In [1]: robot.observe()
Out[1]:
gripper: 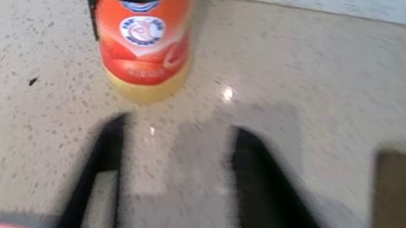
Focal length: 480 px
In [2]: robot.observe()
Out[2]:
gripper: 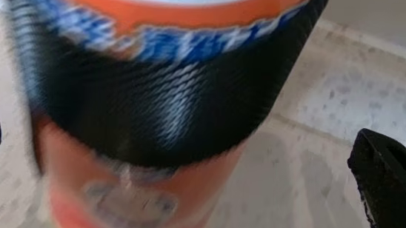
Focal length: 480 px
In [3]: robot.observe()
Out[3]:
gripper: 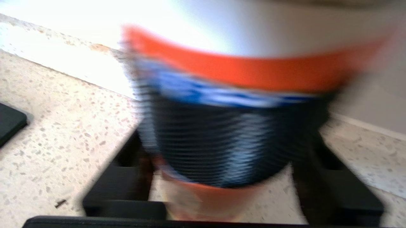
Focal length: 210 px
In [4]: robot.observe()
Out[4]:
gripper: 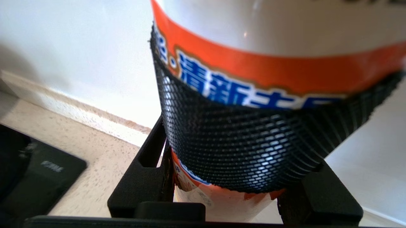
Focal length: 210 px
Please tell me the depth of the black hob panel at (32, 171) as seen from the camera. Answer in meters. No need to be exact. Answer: 0.28 meters
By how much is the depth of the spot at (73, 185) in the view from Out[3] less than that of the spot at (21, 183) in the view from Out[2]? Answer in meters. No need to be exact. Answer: 0.04 meters
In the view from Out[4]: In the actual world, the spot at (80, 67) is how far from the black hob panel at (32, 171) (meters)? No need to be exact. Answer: 0.16 meters
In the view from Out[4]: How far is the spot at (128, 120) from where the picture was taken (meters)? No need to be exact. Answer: 0.31 meters
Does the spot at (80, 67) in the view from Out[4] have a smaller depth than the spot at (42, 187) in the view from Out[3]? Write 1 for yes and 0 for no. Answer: 0
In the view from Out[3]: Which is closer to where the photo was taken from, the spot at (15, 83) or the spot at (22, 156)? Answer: The spot at (22, 156)
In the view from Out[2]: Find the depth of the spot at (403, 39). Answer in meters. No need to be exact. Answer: 0.21 meters
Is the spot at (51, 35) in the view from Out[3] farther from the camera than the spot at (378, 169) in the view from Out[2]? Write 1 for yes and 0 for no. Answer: 1
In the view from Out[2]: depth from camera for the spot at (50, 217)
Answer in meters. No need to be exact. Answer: 0.18 meters
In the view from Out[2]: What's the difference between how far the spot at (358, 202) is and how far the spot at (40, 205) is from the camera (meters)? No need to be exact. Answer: 0.03 meters
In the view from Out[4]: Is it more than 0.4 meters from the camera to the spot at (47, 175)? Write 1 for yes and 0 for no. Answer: 0
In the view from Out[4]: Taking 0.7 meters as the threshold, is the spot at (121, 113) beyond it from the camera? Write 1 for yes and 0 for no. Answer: 0
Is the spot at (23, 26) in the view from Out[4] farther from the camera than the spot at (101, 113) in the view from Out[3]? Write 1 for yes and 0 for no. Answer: 1
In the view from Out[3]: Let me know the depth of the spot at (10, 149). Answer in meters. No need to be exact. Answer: 0.16 meters
